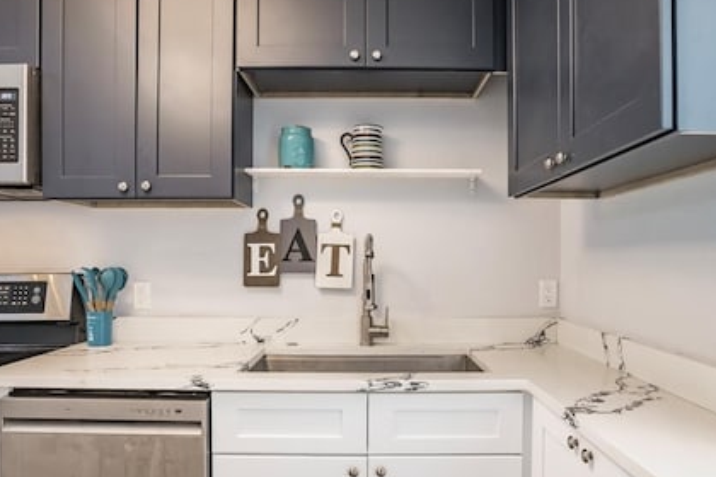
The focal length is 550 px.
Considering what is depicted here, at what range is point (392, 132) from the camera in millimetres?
2224

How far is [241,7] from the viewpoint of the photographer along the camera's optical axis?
1.92 meters

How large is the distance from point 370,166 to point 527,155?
2.07ft

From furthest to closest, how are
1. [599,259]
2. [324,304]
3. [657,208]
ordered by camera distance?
[324,304], [599,259], [657,208]

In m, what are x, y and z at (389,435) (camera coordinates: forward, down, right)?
(1.60, 0.58, 0.09)

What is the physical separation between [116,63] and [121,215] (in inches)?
24.1

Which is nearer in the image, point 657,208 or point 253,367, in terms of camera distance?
point 657,208

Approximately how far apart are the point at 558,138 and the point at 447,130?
0.86 m

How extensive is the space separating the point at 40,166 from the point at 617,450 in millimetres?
1945

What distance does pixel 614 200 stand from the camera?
1.79m

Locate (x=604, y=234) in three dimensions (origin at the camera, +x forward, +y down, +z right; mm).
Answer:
(1857, -13, 835)

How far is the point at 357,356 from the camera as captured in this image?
208 centimetres

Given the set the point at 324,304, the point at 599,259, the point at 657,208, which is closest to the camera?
the point at 657,208

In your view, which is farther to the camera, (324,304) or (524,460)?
(324,304)

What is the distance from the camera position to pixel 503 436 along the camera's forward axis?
1.60 metres

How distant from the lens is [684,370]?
1.35m

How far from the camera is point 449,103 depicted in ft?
7.30

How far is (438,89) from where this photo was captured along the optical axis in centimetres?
216

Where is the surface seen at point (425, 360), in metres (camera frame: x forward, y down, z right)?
(2.08, 0.46, 0.26)

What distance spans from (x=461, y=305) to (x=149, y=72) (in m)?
1.44

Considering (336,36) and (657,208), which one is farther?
(336,36)

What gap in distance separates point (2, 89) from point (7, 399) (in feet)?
3.35

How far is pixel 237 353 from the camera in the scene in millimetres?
1992
